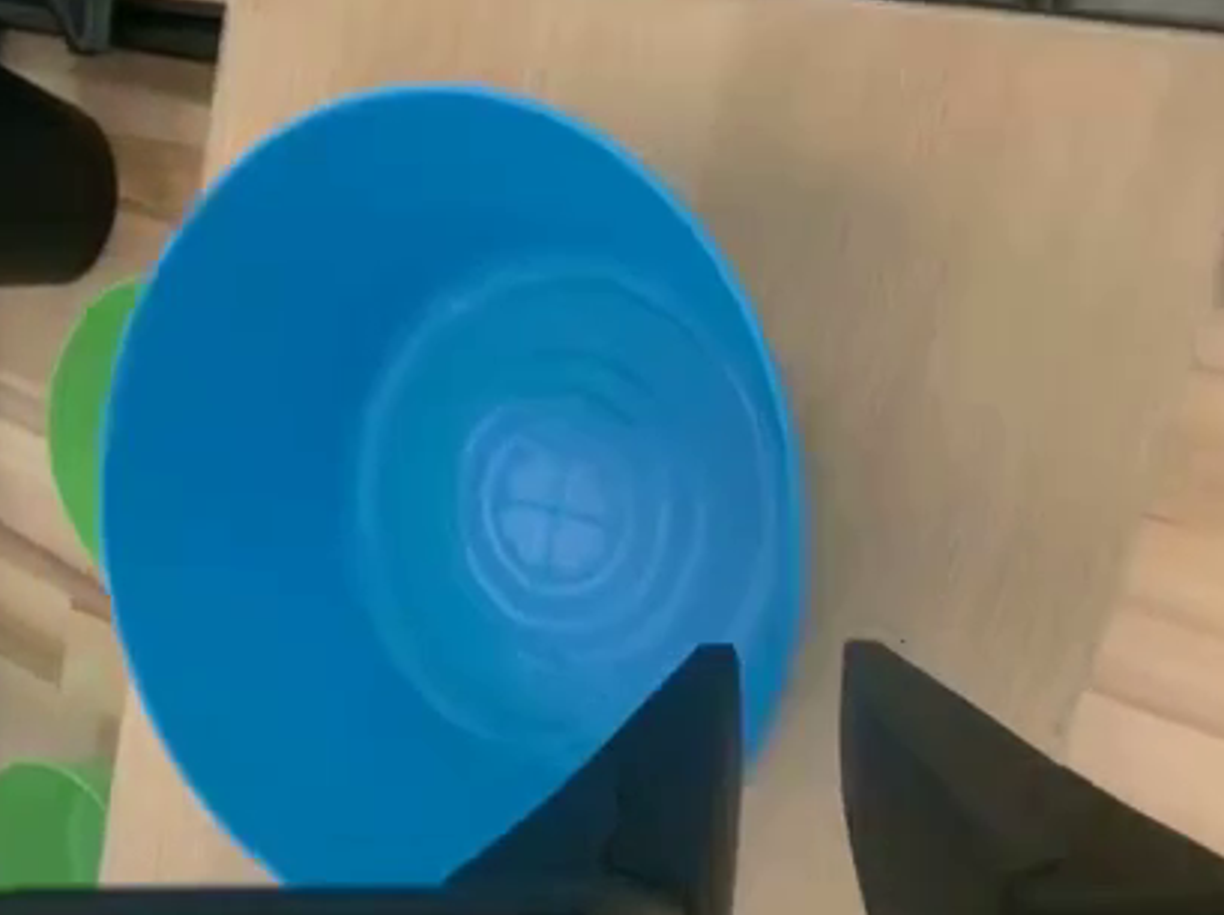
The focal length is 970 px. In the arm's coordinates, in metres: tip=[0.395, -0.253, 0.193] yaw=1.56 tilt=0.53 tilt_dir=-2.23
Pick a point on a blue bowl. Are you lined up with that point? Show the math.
Blue bowl: at (453, 482)
Going straight down, the gripper lands at: (904, 620)
Error right in the image ≈ -0.080 m
Error up in the image ≈ 0.021 m
Image right, in the arm's axes = (cos(yaw), sin(yaw)) = (cos(1.56), sin(1.56)) = (0.011, 1.000)
Image up, in the arm's axes = (-sin(yaw), cos(yaw)) = (-1.000, 0.011)
Move = error right × image right + error up × image up = -0.080 × (0.011, 1.000) + 0.021 × (-1.000, 0.011) = (-0.022, -0.080) m
New position = tip + move = (0.395, -0.253) + (-0.022, -0.080) = (0.373, -0.333) m
Length of the move = √((-0.022)² + (-0.080)²) = 0.083 m
Lined up (within 0.02 m)? 0.083 ≥ 0.02, so no
